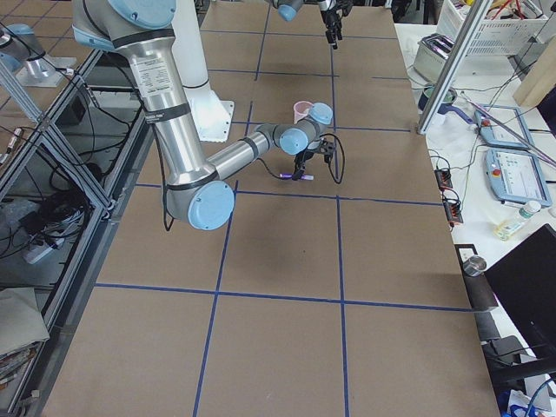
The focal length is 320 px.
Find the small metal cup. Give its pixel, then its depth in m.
(474, 266), 1.088 m
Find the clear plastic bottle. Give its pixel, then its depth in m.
(503, 231), 1.223 m
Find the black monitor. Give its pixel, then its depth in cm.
(524, 281), 85.4 cm
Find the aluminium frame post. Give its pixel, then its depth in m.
(455, 64), 1.154 m
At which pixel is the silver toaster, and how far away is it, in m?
(433, 50), 1.736 m
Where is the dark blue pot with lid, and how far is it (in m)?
(446, 106), 1.631 m
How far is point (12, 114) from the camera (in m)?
1.55
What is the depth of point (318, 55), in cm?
180.7
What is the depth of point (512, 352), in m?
1.00
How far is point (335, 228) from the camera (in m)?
1.16
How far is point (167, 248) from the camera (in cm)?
111.5
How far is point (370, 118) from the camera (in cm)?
150.5
